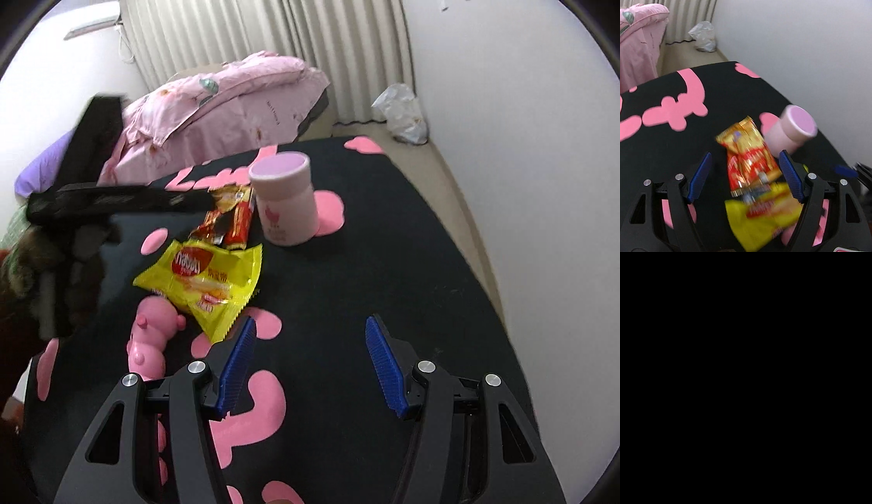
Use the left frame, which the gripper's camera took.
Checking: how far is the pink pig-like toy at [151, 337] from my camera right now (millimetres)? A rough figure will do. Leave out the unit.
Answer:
130
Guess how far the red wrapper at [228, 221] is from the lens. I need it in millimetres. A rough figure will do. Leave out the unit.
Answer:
211
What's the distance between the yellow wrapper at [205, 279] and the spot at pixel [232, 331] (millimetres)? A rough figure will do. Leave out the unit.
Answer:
48
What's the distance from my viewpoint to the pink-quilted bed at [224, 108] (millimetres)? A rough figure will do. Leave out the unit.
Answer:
451
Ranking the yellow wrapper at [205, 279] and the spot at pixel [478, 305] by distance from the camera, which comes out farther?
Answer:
yellow wrapper at [205, 279]
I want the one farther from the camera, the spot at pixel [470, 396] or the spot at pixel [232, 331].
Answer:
spot at pixel [232, 331]
